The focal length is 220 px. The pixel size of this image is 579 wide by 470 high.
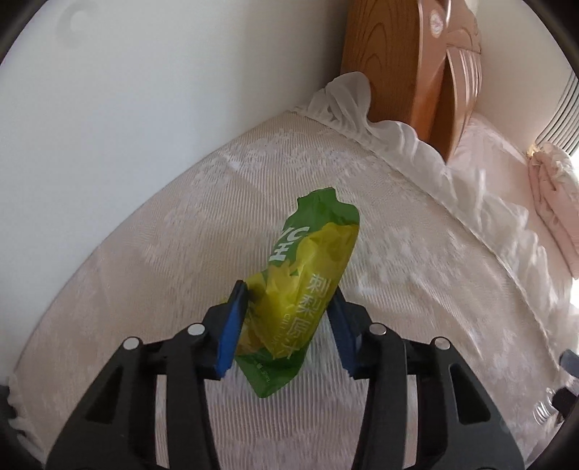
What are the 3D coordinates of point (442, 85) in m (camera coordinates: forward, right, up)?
(0.204, 0.228, 0.216)

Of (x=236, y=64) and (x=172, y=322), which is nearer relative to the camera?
(x=172, y=322)

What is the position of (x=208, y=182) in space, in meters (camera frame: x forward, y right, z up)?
(0.182, -0.067, 0.046)

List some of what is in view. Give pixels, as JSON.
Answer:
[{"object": "lace cover", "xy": [181, 253]}]

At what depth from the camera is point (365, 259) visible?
0.142 m

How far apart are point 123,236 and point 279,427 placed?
0.189m

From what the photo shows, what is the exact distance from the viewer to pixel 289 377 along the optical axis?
0.319 ft

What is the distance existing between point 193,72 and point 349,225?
16.2cm

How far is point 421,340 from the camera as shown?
4.44 inches

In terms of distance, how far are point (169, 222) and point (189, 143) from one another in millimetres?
73

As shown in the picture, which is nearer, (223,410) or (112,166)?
(223,410)

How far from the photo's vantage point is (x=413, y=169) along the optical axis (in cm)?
17.4

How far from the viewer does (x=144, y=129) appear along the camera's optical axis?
13.4cm

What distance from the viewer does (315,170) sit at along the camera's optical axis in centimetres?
18.2

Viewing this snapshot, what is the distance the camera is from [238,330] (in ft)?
0.299

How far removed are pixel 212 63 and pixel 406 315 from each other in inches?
9.27

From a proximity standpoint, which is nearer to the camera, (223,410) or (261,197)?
(223,410)

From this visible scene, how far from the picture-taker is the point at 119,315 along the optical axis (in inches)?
4.99
